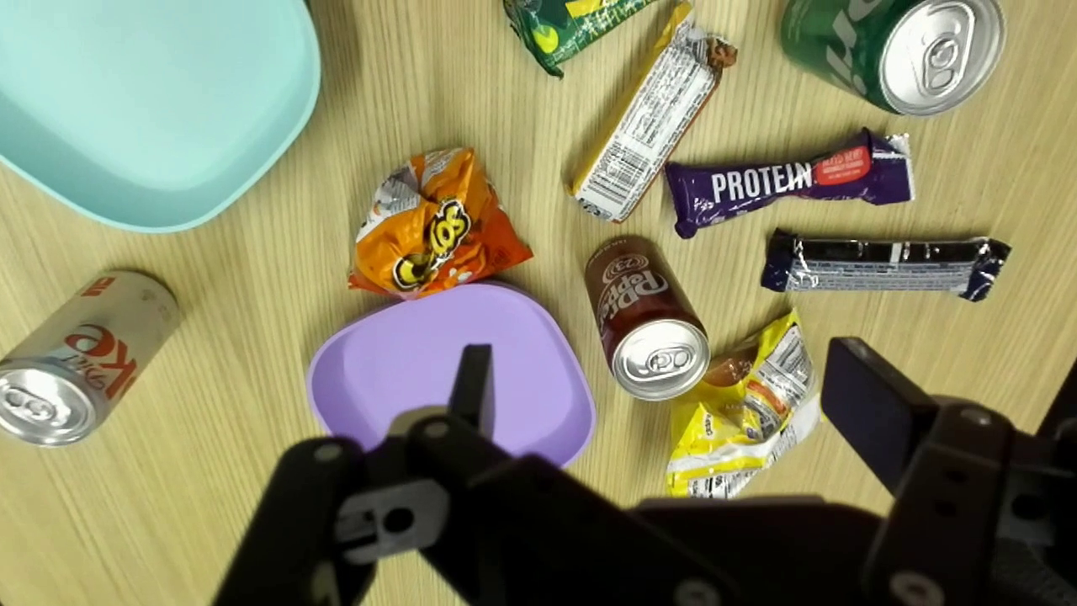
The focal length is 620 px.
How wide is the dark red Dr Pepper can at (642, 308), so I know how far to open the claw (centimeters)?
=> 5.2
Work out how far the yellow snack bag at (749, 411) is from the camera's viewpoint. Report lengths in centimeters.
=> 43.6
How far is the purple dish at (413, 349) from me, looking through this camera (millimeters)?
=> 445
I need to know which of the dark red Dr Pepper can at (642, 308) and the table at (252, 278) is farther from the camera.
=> table
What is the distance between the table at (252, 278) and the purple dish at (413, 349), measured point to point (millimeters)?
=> 117
